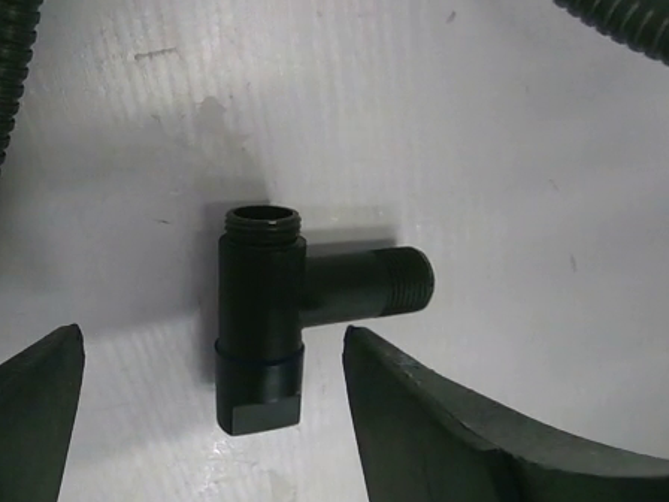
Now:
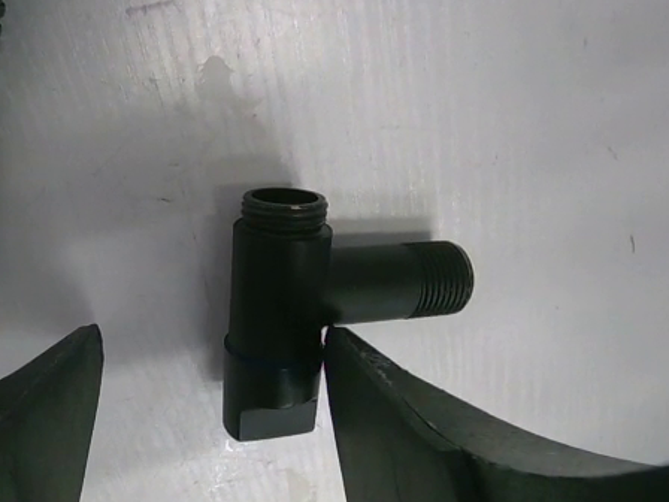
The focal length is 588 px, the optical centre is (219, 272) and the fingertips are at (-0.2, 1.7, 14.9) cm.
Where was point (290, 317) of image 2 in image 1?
[272, 320]
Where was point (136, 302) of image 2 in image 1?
[137, 313]
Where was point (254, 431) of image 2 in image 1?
[245, 425]
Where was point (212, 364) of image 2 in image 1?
[204, 368]
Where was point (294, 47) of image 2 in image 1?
[279, 90]
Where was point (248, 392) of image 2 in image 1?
[238, 390]
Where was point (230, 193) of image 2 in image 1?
[217, 213]
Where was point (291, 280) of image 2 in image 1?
[276, 289]
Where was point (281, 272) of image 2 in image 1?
[267, 283]
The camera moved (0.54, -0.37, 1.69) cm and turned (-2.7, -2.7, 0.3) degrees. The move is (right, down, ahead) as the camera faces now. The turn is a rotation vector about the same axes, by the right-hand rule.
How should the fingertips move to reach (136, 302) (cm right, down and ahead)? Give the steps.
Match in image 1: (137, 313)
Lens distortion: small
Corrected for the turn = (137, 313) rotated by (2.7, 2.7, -0.3) degrees = (165, 285)
Disparity in x = 165 - 136 = 29 px
Pixels from centre = 165 - 219 = -54 px
Depth = (focal length × move right - pixels from centre × move ahead) / disparity = (588 × 0.54 - (-54) × 1.69) / 29 = (317.52 - (-91.26)) / 29 = 408.78 / 29 = 14.1 cm
Right of the camera = (x - centre x) × depth / focal length = (136 - 219) × 14.1 / 588 = -2.0 cm
Down from the camera = (y - centre y) × depth / focal length = (302 - 272) × 14.1 / 588 = 0.7 cm
From the fingertips = (right, down, depth) - fingertips = (-2.0, 0.7, 14.1) - (-0.2, 1.7, 14.9) = (-1.8, -1.0, -0.8) cm
Would closing now pinch that exact spot? maybe
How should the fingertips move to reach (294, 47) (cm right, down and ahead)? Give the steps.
Match in image 1: (279, 90)
Lens distortion: small
Corrected for the turn = (279, 90) rotated by (2.7, 2.7, -0.3) degrees = (307, 58)
Disparity in x = 307 - 294 = 13 px
Pixels from centre = 307 - 219 = 88 px
Depth = (focal length × move right - pixels from centre × move ahead) / disparity = (588 × 0.54 - 88 × 1.69) / 13 = (317.52 - 148.72) / 13 = 168.8 / 13 = 13.0 cm
Right of the camera = (x - centre x) × depth / focal length = (294 - 219) × 13.0 / 588 = 1.7 cm
Down from the camera = (y - centre y) × depth / focal length = (47 - 272) × 13.0 / 588 = -5.0 cm
From the fingertips = (right, down, depth) - fingertips = (1.7, -5.0, 13.0) - (-0.2, 1.7, 14.9) = (1.9, -6.7, -1.9) cm
Would closing now pinch that exact spot? no
